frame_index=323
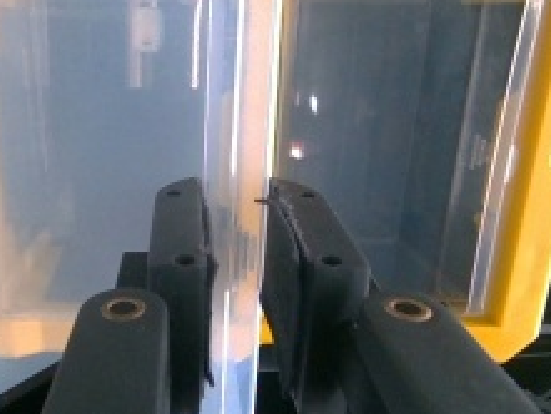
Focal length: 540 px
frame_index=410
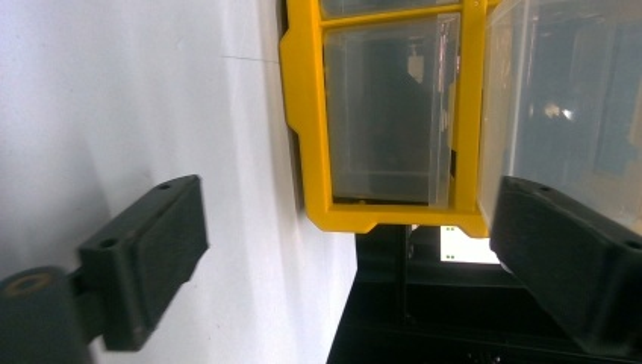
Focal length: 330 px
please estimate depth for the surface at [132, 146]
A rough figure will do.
10 cm
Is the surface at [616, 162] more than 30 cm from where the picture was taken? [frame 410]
No
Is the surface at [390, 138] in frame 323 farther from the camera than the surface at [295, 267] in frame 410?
No
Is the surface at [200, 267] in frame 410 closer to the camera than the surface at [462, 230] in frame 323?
Yes
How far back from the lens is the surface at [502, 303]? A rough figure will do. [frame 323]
20 cm
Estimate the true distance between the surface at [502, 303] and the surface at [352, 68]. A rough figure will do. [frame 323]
10 cm
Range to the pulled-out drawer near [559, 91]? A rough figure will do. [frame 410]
18 cm
